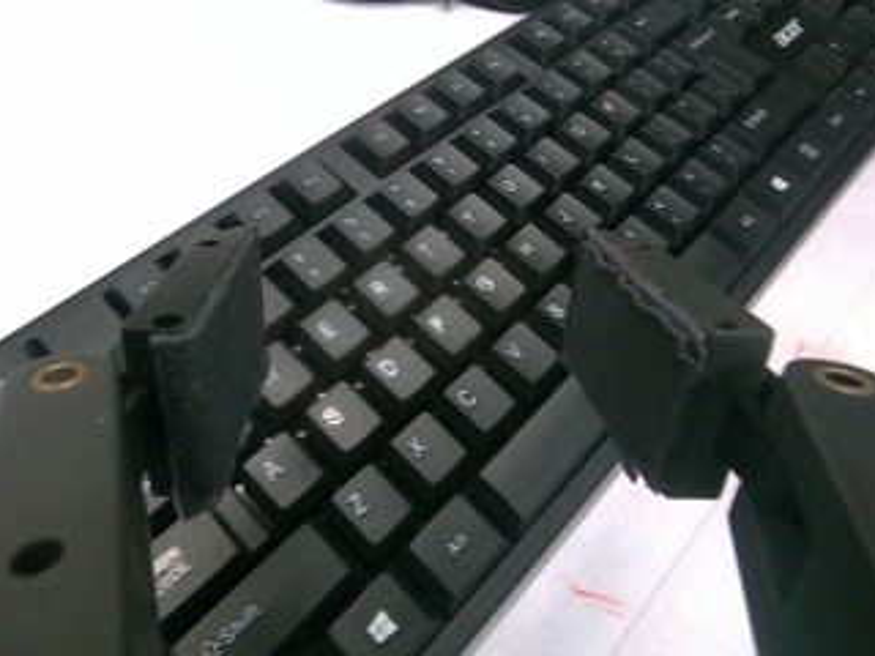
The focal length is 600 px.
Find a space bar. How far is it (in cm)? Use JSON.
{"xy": [537, 463], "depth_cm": 14.2}
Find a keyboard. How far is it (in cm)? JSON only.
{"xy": [668, 121], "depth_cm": 20.3}
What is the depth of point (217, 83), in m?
0.225
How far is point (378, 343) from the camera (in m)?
0.156
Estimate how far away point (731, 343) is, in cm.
7.7
